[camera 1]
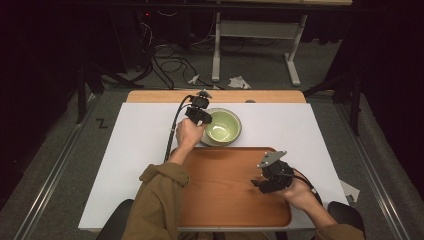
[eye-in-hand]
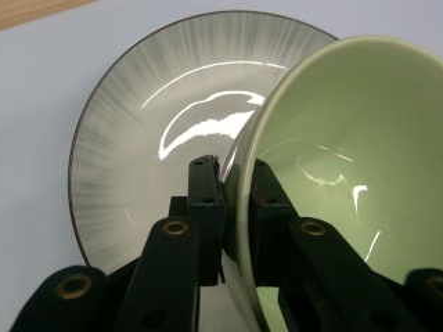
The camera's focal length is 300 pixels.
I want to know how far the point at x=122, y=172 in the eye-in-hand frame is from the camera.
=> 0.153 m
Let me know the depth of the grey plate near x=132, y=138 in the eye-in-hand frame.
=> 0.159 m
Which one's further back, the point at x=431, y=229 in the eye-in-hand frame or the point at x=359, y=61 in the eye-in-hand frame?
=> the point at x=431, y=229 in the eye-in-hand frame
